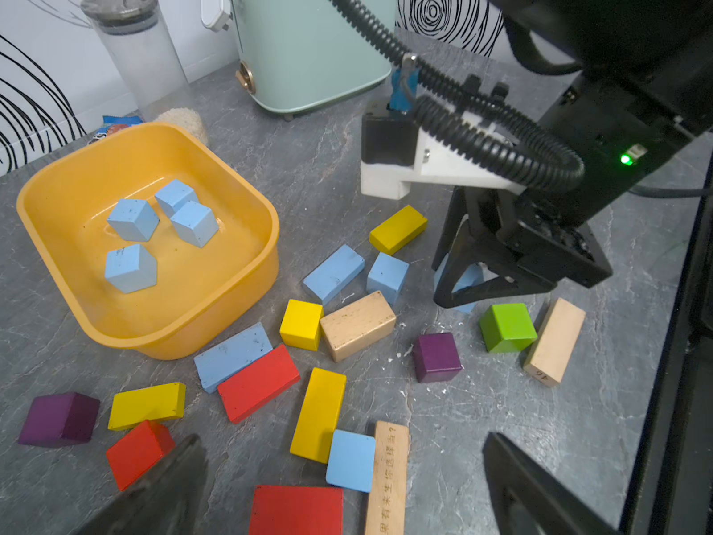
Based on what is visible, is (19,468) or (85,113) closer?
(19,468)

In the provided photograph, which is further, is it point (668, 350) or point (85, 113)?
point (85, 113)

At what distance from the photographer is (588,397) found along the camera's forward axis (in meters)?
0.26

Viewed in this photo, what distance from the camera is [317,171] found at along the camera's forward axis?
39.3 centimetres

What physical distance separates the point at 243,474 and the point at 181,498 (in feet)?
0.54

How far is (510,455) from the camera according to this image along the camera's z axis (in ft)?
0.27

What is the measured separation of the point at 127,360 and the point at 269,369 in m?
0.13

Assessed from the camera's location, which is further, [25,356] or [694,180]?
[694,180]

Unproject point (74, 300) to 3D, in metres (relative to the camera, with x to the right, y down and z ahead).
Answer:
(-0.209, 0.023, 0.211)

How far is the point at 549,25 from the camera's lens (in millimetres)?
107

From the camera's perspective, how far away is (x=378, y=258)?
0.28m

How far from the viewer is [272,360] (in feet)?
0.80

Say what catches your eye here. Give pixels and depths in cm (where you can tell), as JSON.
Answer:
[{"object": "ribbed black cable hose", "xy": [465, 140]}, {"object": "blue plug", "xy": [402, 88], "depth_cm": 15.1}, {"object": "green light", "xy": [625, 159], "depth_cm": 14.2}]

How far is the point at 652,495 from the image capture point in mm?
221

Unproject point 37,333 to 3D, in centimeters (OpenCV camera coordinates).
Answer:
(-29.7, 5.7, 26.4)

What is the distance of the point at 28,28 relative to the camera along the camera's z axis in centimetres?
36.5

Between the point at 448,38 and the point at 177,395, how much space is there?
771mm

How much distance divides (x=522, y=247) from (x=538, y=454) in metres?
0.17
